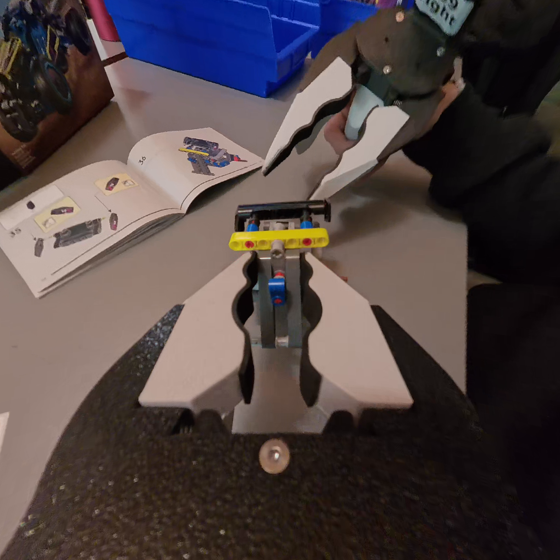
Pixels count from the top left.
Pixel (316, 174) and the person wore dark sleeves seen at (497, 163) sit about 181 millimeters from each other.
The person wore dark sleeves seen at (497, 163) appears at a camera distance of 254 millimeters.
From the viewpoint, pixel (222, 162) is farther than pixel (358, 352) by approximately 214 millimeters.
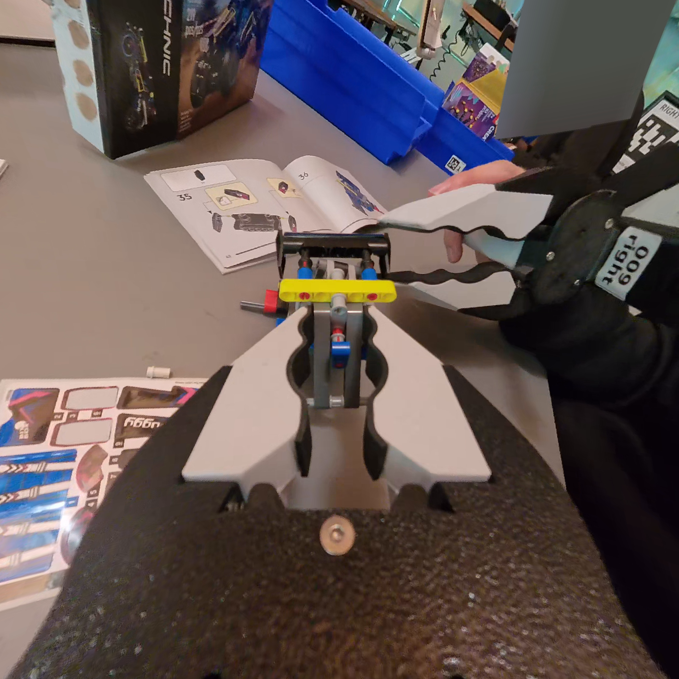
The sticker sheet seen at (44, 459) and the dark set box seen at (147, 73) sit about 242 millimeters from each other.
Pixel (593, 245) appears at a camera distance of 187 millimeters.
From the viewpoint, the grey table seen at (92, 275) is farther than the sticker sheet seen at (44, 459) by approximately 47 millimeters.
